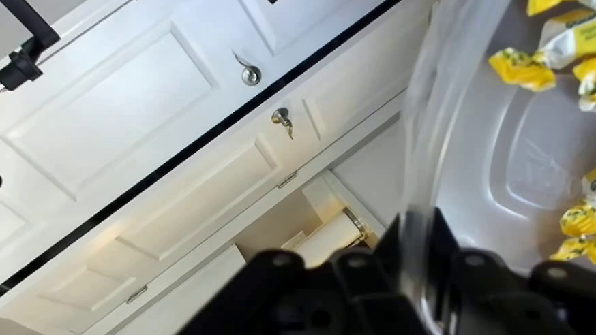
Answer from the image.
| pixel 87,220 depth | 1.67 m. |
| pixel 101,321 z distance from camera | 2.06 m. |
| depth at pixel 312,71 | 1.70 m. |
| depth of pixel 363,204 | 1.99 m. |
| depth to pixel 384,25 | 1.73 m. |
| pixel 15,177 camera depth | 1.44 m. |
| pixel 10,157 depth from viewpoint | 1.40 m. |
